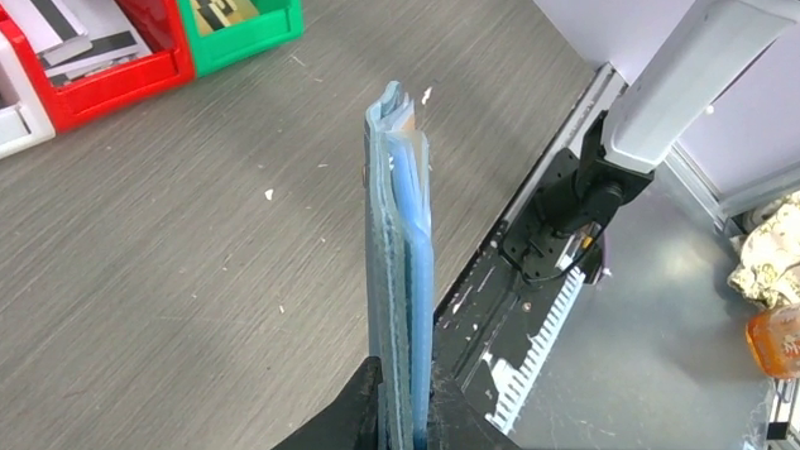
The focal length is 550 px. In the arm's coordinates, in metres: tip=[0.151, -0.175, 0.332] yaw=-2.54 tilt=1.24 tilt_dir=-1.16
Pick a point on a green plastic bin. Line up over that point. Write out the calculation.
Green plastic bin: at (250, 37)
Where the gripper would land: (211, 442)
Gap right in the image ≈ -0.011 m (as if seen from straight overhead; perspective puts the point's pixel right of the landing spot)
Gap up in the image ≈ 0.342 m
Image right, in the arm's axes = (cos(yaw), sin(yaw)) = (cos(-2.54), sin(-2.54)) = (-0.824, -0.566)
Image up, in the arm's axes = (-sin(yaw), cos(yaw)) = (0.566, -0.824)
Move = gap right × image right + gap up × image up = -0.011 × (-0.824, -0.566) + 0.342 × (0.566, -0.824) = (0.203, -0.276) m
Target = tip + move = (0.151, -0.175) + (0.203, -0.276) = (0.354, -0.451) m
Distance to move = √(0.203² + (-0.276)²) = 0.343 m
Already lined up (within 0.02 m)? 0.343 ≥ 0.02, so no
